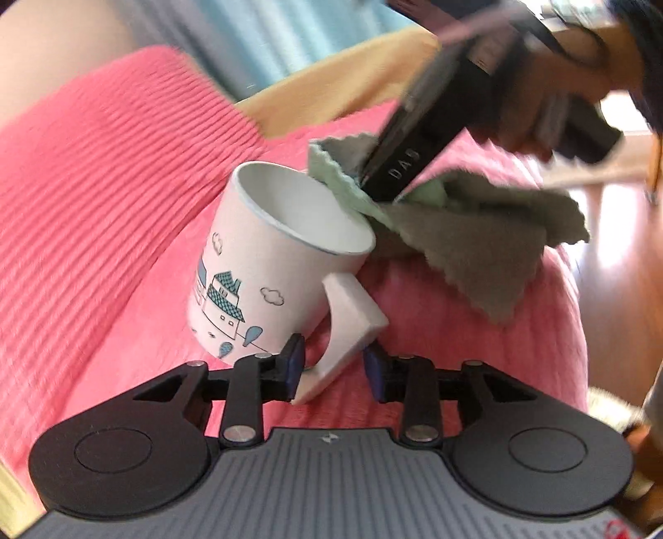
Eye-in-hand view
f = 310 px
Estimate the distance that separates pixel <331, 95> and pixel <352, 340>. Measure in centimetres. 67.4 cm
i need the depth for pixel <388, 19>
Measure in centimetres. 52.3 cm
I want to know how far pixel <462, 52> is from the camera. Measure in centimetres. 10.9 cm
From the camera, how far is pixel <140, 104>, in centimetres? 46.7 cm
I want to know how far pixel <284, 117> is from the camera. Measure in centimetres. 70.4 cm
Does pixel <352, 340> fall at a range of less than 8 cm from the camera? no
